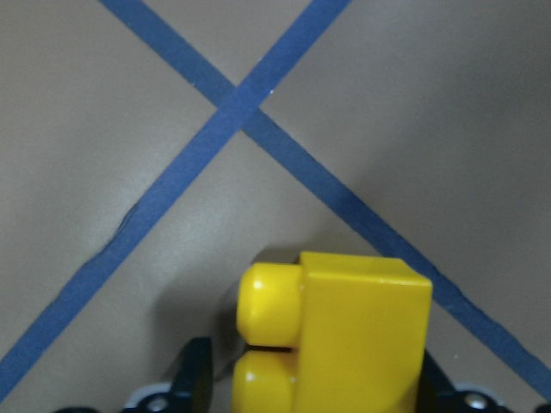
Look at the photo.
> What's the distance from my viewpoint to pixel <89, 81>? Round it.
approximately 14 cm
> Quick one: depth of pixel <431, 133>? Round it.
approximately 15 cm
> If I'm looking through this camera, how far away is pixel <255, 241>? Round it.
approximately 15 cm
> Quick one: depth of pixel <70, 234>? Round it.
approximately 15 cm
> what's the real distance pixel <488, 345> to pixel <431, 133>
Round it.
approximately 9 cm
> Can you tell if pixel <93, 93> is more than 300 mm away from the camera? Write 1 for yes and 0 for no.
0
